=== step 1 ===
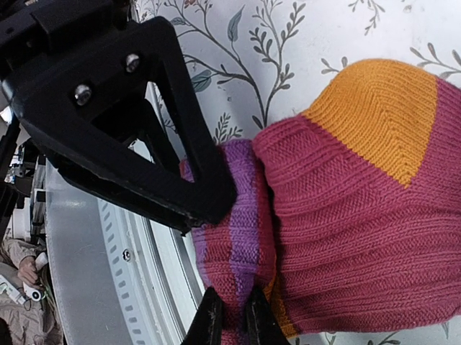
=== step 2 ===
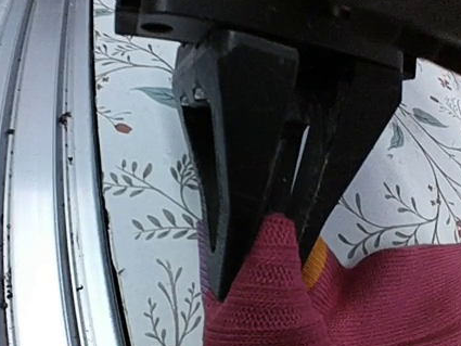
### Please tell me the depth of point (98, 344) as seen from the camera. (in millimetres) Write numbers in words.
one hundred seventeen millimetres

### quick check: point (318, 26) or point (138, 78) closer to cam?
point (318, 26)

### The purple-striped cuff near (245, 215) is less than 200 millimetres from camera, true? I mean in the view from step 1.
yes

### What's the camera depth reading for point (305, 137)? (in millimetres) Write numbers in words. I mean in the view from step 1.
eighty-three millimetres

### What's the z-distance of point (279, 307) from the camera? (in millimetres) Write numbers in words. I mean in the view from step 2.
ninety-five millimetres

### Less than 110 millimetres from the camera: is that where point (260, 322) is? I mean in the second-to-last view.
yes

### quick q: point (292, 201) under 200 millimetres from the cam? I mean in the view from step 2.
yes

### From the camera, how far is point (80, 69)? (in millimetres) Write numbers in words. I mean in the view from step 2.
one hundred ninety-four millimetres

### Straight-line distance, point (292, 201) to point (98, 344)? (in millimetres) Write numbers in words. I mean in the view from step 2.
eighty-five millimetres

